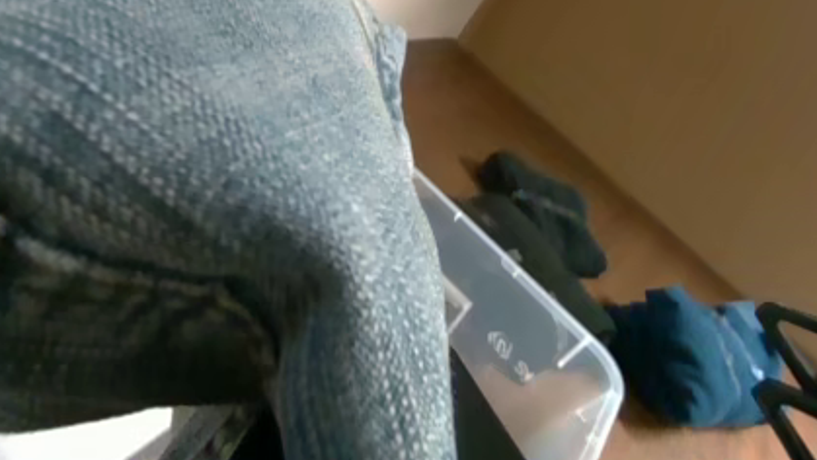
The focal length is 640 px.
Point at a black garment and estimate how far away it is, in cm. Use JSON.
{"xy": [546, 199], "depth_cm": 71.3}
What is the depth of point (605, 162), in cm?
99.1
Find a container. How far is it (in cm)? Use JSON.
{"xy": [546, 377], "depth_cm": 38.4}
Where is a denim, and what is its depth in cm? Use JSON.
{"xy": [92, 225], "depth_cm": 6.4}
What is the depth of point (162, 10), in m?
0.076
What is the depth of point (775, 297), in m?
0.896
